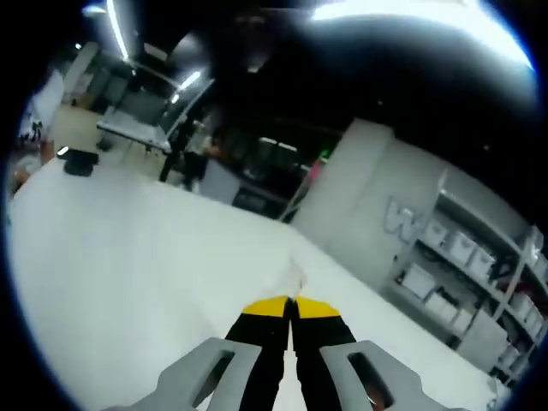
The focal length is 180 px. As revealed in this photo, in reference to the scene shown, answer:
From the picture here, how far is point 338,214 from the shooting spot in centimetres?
248.5

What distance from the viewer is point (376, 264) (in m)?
2.166

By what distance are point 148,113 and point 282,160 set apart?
2.941m

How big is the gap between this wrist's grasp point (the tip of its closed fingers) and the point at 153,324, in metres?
0.177

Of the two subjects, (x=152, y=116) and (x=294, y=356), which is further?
(x=152, y=116)

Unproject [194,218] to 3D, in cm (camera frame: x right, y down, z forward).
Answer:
(-24.6, 1.6, 45.7)

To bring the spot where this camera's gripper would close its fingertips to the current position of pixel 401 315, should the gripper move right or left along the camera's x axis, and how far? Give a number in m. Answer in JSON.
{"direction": "right", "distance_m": 0.520}

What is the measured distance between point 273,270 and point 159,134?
1.809ft

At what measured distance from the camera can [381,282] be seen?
2062 mm

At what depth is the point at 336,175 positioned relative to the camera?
2588mm

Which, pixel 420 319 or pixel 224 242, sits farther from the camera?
pixel 420 319

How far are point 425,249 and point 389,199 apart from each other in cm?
87.9

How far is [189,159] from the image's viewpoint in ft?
8.266

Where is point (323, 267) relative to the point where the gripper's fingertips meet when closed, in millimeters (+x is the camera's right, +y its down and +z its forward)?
(145, 167, 582)

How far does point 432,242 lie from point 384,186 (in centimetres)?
113.0

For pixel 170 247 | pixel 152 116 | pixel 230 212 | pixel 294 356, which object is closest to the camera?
pixel 294 356

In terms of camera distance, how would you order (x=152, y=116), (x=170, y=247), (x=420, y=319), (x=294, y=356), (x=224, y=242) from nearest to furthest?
(x=294, y=356)
(x=170, y=247)
(x=224, y=242)
(x=420, y=319)
(x=152, y=116)

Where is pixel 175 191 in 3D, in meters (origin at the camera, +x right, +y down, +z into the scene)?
(-0.375, -0.074, 0.541)

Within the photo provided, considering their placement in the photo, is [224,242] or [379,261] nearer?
[224,242]

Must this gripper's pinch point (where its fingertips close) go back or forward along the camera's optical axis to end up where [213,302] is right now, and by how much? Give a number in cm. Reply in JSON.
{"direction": "forward", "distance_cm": 11.1}

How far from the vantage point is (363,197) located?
2.469 metres

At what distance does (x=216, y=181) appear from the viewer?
2.251m

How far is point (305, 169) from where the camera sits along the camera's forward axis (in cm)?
309.4

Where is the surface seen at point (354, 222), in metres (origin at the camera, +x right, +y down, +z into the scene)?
(0.995, 0.130, 2.458)

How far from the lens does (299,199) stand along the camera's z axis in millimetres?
2769

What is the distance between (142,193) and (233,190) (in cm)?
174.5

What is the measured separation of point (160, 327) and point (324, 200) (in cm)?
260.3
